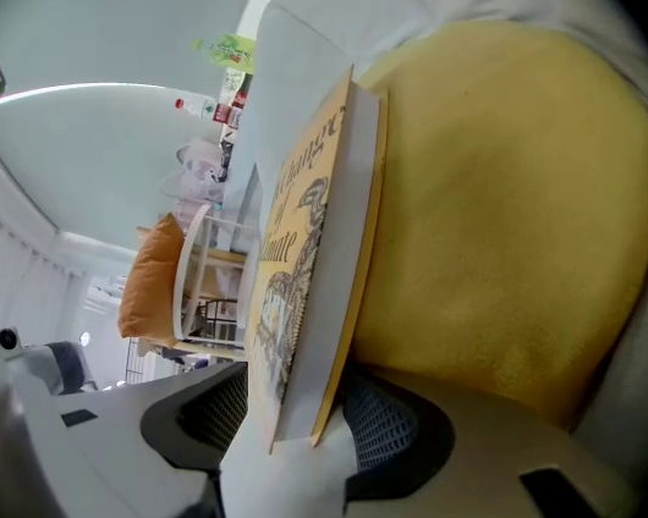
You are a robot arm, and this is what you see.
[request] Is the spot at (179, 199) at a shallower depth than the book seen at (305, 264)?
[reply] no
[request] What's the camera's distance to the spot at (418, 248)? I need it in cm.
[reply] 7.8 centimetres
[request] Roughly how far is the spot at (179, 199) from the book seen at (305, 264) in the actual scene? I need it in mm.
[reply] 1112 millimetres
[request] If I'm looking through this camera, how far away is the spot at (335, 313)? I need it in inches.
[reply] 3.2 inches
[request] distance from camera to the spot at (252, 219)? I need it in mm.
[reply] 975 millimetres
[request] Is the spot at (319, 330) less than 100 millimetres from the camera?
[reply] yes
